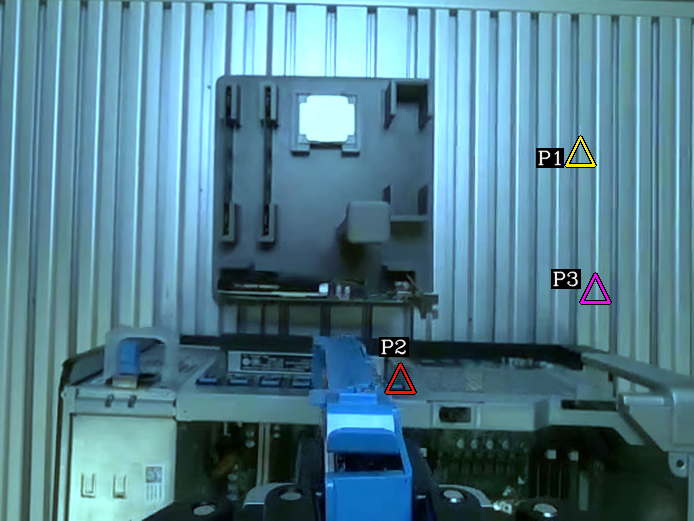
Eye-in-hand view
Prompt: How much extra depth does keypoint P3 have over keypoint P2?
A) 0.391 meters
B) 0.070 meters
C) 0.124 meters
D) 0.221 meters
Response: C) 0.124 meters

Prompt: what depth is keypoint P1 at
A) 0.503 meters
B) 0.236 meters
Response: A) 0.503 meters

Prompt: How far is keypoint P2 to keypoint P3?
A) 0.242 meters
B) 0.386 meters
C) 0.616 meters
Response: A) 0.242 meters

